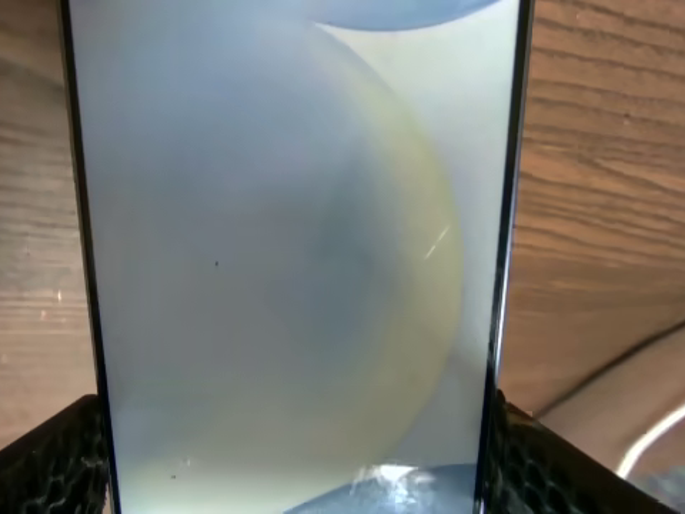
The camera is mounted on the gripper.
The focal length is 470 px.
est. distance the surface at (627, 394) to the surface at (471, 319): 40.9 cm
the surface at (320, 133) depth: 7.5 cm
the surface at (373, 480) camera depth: 8.8 cm
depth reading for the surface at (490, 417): 9.2 cm
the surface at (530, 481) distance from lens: 7.8 cm
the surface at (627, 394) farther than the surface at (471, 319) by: 32.8 cm
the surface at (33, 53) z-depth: 10.2 cm
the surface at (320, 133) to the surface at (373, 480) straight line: 6.5 cm
